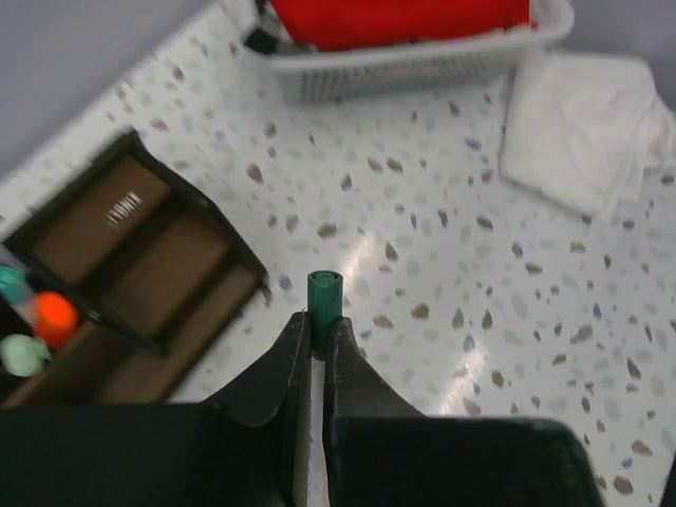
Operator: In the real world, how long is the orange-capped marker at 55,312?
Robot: 1.3 in
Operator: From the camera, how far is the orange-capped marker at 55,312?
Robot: 9.8 in
